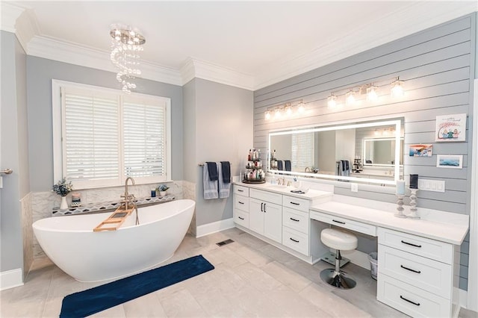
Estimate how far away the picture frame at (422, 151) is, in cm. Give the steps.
Edge pixels: (408, 150), (432, 150)
Real size ≈ 25.2 cm
Size in pixels = 432 - 408 = 24 px
Focal length ≈ 210 px
Depth = focal length × real size / size in pixels = 210 × 25.2 / 24 = 220.5 cm
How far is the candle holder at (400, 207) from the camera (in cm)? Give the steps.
Edge pixels: (400, 194), (399, 217)
Real size ≈ 24.5 cm
Size in pixels = √((400 - 399)² + (217 - 194)²) = 23 px
Depth = focal length × real size / size in pixels = 210 × 24.5 / 23 = 223.7 cm
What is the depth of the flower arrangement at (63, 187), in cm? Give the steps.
Edge pixels: (56, 193), (70, 181)
Real size ≈ 26.7 cm
Size in pixels = √((70 - 56)² + (193 - 181)²) = 18 px
Depth = focal length × real size / size in pixels = 210 × 26.7 / 18 = 311.5 cm
